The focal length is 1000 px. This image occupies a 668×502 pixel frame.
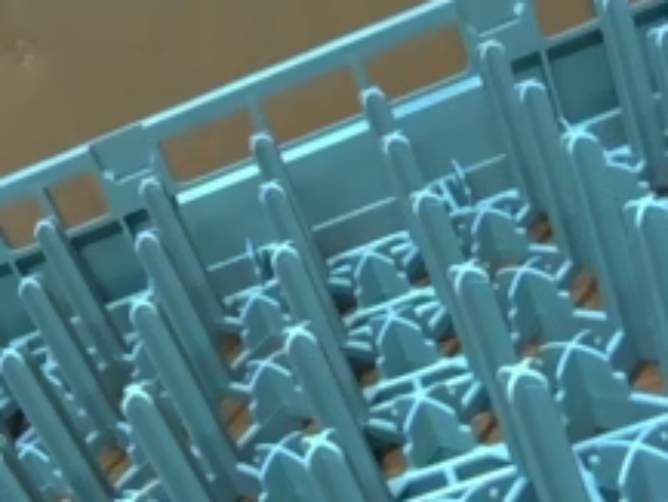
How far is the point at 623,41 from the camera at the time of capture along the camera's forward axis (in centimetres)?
47.6

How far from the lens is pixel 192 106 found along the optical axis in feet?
1.577

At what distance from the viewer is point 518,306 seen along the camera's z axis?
388 millimetres

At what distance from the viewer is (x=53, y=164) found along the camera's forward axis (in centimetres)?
48.4

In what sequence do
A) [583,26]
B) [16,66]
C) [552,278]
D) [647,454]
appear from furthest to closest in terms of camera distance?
1. [16,66]
2. [583,26]
3. [552,278]
4. [647,454]

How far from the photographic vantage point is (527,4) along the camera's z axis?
0.482 meters

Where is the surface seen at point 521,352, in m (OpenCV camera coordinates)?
(0.068, 0.037, 0.386)

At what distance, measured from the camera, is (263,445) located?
1.168ft

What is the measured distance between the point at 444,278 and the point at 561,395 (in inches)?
3.63

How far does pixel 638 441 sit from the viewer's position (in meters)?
0.300

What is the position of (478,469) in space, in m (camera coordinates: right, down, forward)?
(0.046, 0.071, 0.340)

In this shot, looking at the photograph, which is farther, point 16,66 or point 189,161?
point 16,66

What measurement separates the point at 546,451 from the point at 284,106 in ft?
0.910

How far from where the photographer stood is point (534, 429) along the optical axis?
0.250 m

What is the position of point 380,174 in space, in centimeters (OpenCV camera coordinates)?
(2.1, -3.8, 50.1)

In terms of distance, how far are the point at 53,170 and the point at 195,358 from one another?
130 millimetres

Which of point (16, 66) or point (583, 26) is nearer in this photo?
point (583, 26)

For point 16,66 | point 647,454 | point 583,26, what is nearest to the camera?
point 647,454

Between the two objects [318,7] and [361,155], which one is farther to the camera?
[318,7]

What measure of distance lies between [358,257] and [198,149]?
9.9 centimetres

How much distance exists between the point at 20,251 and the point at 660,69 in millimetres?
308

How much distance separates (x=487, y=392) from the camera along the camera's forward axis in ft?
1.215

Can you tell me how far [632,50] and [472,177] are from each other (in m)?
0.090
